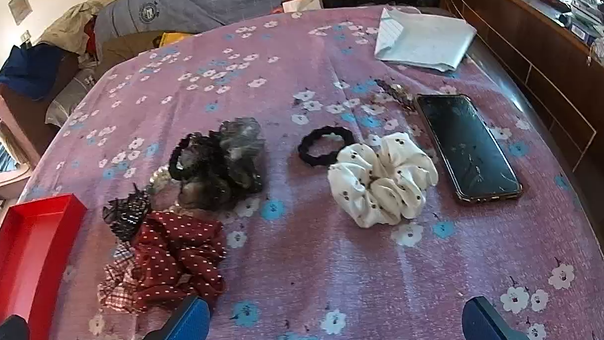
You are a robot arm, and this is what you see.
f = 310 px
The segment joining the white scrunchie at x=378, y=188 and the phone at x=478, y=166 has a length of 11.3 centimetres.
